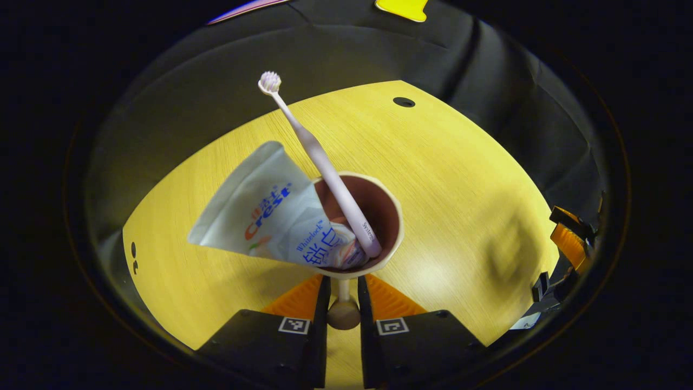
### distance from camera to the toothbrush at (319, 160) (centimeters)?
I'd say 10.7 cm.

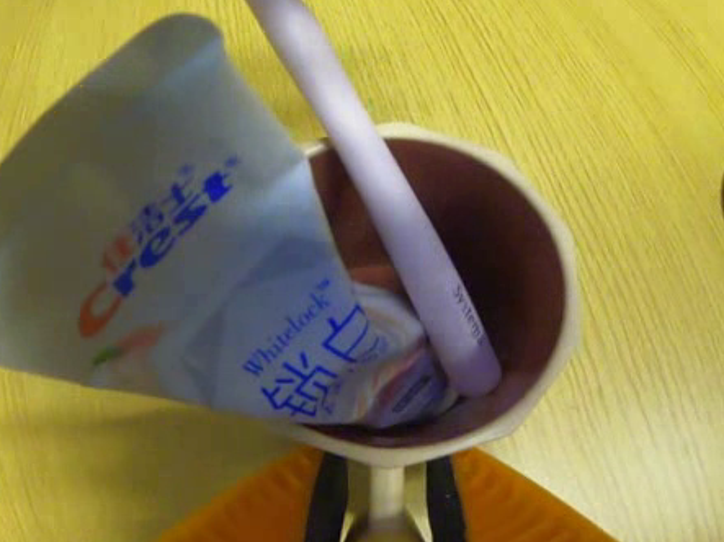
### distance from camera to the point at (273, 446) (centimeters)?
I'd say 18.6 cm.

